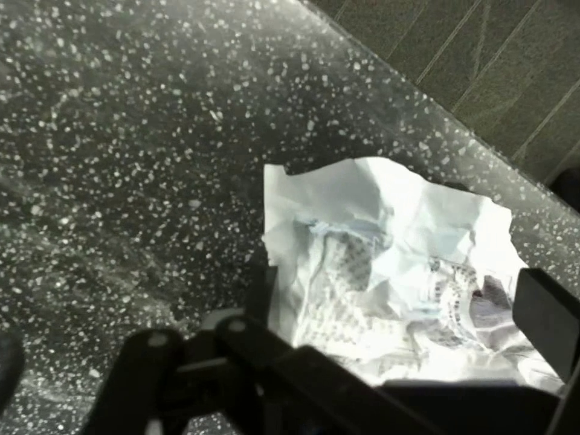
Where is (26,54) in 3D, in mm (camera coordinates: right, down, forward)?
(-98, -61, 171)

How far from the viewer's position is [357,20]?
3.116ft

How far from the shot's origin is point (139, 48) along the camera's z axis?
0.170 meters

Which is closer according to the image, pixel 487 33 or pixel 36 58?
pixel 36 58

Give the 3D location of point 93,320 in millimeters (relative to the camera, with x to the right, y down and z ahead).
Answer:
(-91, 48, 211)

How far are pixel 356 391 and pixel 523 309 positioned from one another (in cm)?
9.7

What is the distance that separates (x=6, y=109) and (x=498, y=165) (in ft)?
0.652

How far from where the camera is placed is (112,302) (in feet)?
0.682

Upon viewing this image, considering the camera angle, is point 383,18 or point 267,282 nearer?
point 267,282

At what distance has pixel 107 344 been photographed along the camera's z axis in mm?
216

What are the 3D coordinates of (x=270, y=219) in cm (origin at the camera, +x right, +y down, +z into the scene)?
(-0.8, 0.1, 19.0)

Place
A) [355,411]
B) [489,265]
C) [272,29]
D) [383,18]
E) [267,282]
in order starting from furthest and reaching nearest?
[383,18] → [489,265] → [272,29] → [267,282] → [355,411]

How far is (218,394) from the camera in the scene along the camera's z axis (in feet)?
0.378

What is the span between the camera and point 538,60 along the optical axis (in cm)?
97.3

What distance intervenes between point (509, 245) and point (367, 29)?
0.874 metres

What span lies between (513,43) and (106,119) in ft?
3.374

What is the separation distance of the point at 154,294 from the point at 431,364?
0.430ft

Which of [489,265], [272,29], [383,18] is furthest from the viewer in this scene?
[383,18]

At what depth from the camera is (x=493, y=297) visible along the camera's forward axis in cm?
19.0

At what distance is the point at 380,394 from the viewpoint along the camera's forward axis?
0.082 meters

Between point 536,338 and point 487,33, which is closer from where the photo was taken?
point 536,338

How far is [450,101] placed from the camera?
100.8 cm
